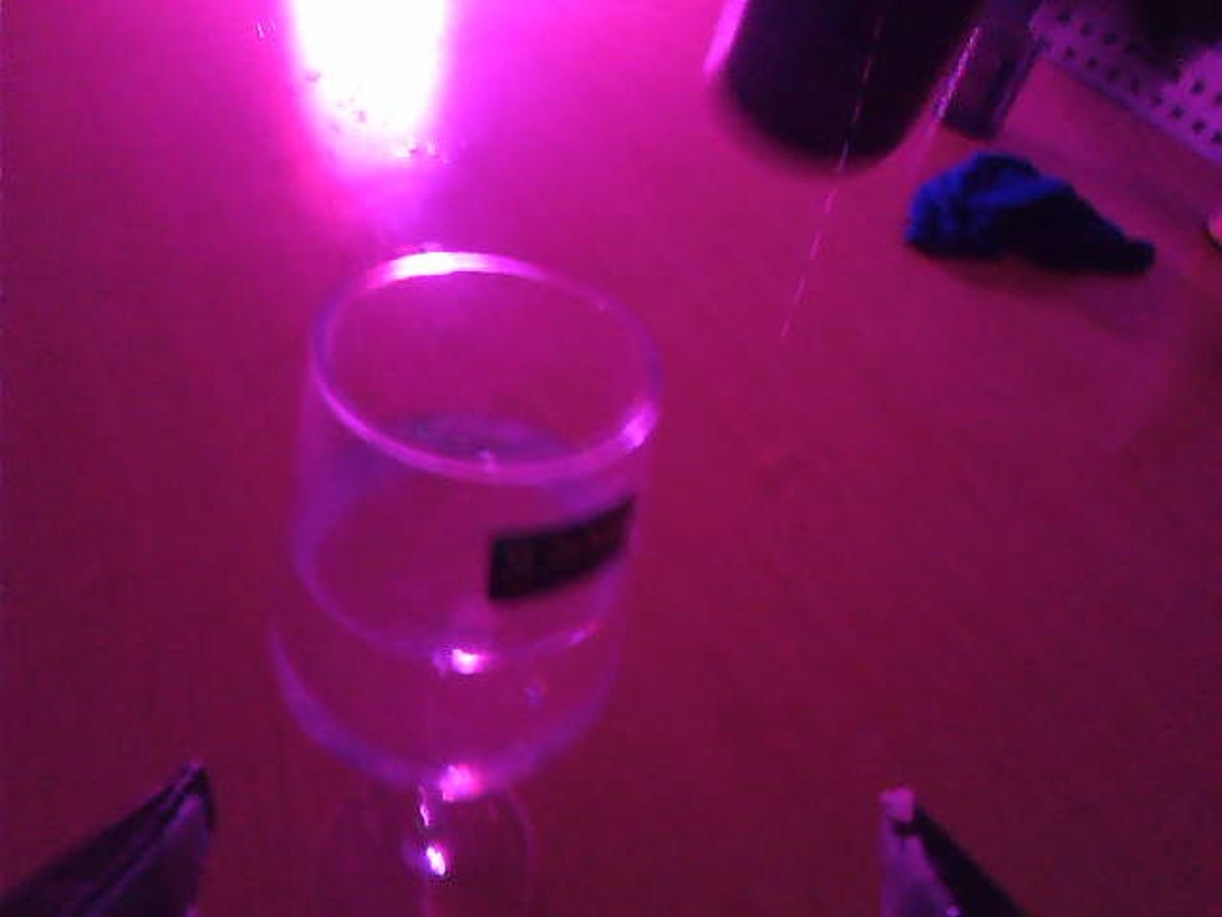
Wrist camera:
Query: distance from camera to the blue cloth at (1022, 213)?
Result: Approx. 684 mm
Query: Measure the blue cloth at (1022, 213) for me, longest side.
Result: Approx. 162 mm
